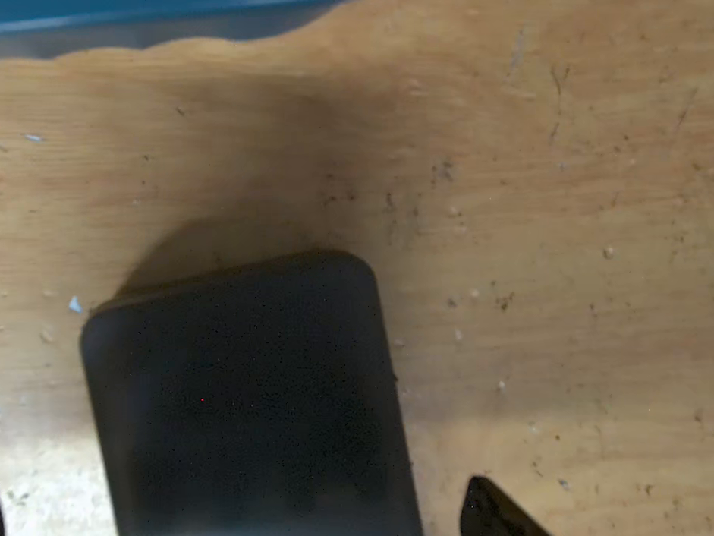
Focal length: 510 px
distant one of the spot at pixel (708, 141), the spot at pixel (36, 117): spot at pixel (708, 141)
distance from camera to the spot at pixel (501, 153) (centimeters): 15
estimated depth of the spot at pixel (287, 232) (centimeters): 14
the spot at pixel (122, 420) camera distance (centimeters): 10
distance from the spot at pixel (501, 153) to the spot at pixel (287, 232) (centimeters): 6
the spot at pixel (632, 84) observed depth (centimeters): 16
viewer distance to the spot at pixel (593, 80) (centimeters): 16
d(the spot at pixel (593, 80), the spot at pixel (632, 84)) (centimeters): 1
